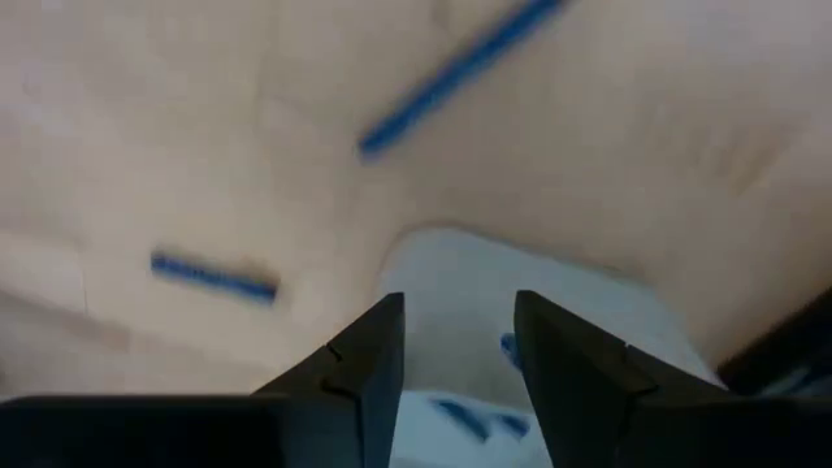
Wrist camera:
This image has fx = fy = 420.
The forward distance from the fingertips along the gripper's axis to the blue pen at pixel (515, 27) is 1.8 in.
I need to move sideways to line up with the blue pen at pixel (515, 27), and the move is 0.8 in right.
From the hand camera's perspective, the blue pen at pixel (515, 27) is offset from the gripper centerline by 2.8 in up.
